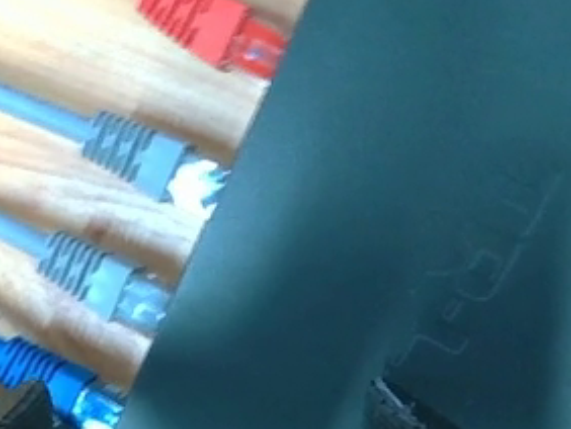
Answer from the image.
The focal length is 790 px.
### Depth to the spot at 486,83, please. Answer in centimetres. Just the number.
14.1

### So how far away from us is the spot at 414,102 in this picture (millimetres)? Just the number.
143

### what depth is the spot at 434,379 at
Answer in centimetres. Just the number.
14.5

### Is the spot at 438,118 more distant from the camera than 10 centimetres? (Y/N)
Y

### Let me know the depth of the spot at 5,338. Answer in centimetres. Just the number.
18.9

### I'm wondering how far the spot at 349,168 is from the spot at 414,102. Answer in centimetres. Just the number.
1.6

